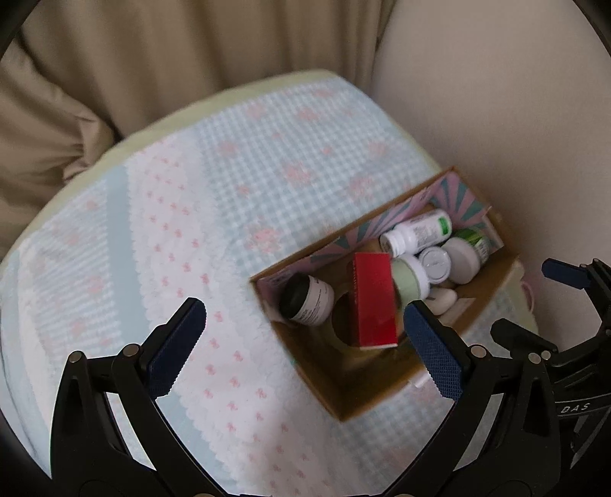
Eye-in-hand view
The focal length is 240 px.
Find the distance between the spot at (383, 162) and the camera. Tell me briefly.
Somewhere near 0.436 m.
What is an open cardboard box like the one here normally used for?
It is normally used for storing or carrying things.
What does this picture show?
A black robotic gripper is over a patterned pastel cloth, near an open cardboard box holding several bottles and a small red box.
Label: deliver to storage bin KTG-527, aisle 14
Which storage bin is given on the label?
Bin KTG-527
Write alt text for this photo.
Gripper fingers with dark blue pads reach toward an open box of small containers on a pastel cloth.
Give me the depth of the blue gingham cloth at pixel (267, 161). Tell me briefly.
0.436 m or so.
